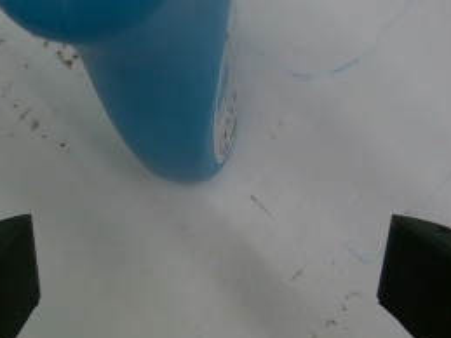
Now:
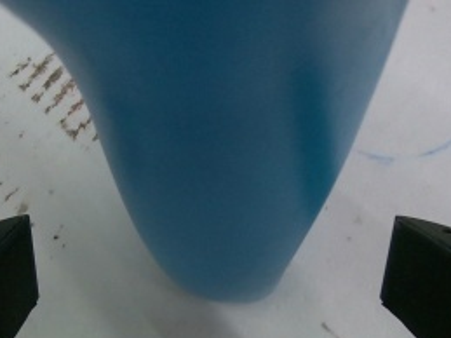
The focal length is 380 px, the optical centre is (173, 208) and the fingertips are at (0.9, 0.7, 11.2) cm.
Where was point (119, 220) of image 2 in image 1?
[108, 131]
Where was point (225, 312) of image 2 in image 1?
[185, 191]
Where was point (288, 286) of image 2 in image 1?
[228, 171]
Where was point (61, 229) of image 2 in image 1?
[66, 138]
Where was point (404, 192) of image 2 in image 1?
[318, 103]
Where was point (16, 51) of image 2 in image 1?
out of view
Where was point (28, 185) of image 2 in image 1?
[37, 106]
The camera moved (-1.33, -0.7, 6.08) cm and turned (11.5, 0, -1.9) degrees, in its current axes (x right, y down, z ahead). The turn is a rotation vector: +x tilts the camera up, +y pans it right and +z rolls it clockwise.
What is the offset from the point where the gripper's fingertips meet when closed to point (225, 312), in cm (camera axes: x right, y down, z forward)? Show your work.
Match in image 1: (185, 191)
Lens distortion: small
Corrected for the turn = (185, 191) rotated by (-11.5, 0, 1.9) degrees = (184, 268)
Disparity in y = 268 - 312 = -44 px
Pixels from centre = 268 - 208 = 60 px
Depth = (focal length × move down - pixels from centre × move ahead) / disparity = (380 × (-0.7) - 60 × 6.08) / (-44) = (-266 - 364.8) / (-44) = -630.8 / (-44) = 14.3 cm
Right of the camera = (x - centre x) × depth / focal length = (225 - 173) × 14.3 / 380 = 2.0 cm
Down from the camera = (y - centre y) × depth / focal length = (312 - 208) × 14.3 / 380 = 3.9 cm
From the fingertips = (right, down, depth) - fingertips = (2.0, 3.9, 14.3) - (0.9, 0.7, 11.2) = (1.1, 3.2, 3.1) cm
Between the fingers? no
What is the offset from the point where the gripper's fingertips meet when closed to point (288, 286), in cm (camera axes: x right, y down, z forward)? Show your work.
Match in image 1: (228, 171)
Lens distortion: small
Corrected for the turn = (228, 171) rotated by (-11.5, 0, 1.9) degrees = (228, 249)
Disparity in x = 228 - 288 = -60 px
Pixels from centre = 228 - 173 = 55 px
Depth = (focal length × move right - pixels from centre × move ahead) / disparity = (380 × (-1.33) - 55 × 6.08) / (-60) = (-505.4 - 334.4) / (-60) = -839.8 / (-60) = 14.0 cm
Right of the camera = (x - centre x) × depth / focal length = (288 - 173) × 14.0 / 380 = 4.2 cm
Down from the camera = (y - centre y) × depth / focal length = (286 - 208) × 14.0 / 380 = 2.9 cm
From the fingertips = (right, down, depth) - fingertips = (4.2, 2.9, 14.0) - (0.9, 0.7, 11.2) = (3.3, 2.2, 2.8) cm
Between the fingers? no
